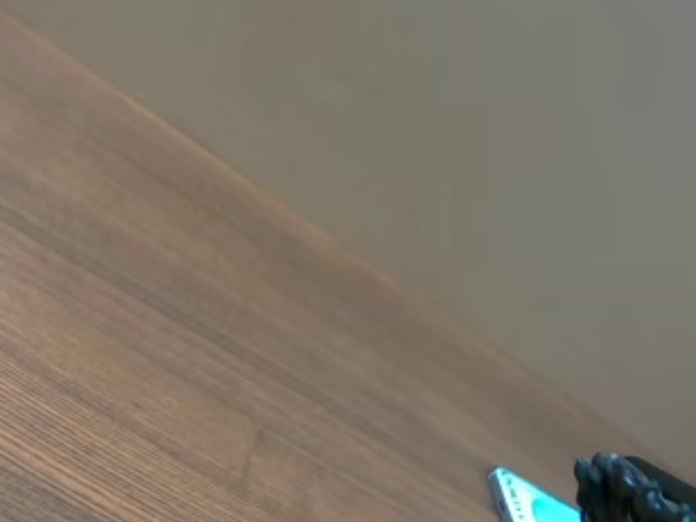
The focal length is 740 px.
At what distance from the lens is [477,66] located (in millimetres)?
580

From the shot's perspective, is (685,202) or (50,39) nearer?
(50,39)

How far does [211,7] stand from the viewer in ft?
1.822

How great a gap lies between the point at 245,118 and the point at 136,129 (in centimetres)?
9.3

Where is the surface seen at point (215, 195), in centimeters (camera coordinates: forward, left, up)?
(55.8, 10.3, 5.1)

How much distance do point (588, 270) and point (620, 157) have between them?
10.5 centimetres

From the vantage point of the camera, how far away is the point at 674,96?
593 mm

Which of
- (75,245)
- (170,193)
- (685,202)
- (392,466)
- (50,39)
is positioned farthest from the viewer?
(685,202)

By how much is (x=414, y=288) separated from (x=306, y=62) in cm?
22.5

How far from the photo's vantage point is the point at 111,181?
1.548 ft

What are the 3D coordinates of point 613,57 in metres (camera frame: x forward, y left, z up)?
(0.578, -0.200, 0.156)

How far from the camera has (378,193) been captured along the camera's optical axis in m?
0.630

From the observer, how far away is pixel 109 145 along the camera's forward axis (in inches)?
19.87

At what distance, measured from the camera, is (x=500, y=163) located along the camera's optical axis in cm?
61.8

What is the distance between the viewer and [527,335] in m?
0.697

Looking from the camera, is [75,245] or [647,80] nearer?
[75,245]

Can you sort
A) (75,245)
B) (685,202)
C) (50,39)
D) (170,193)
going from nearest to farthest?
(75,245) < (170,193) < (50,39) < (685,202)

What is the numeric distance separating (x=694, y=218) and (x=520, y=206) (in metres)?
0.143

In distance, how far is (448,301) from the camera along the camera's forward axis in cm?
68.0

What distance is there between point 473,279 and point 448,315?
41mm

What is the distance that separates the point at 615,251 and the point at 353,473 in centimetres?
35.2

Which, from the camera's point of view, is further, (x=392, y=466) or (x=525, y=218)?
(x=525, y=218)

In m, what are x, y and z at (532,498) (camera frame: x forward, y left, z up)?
(0.519, -0.122, -0.159)
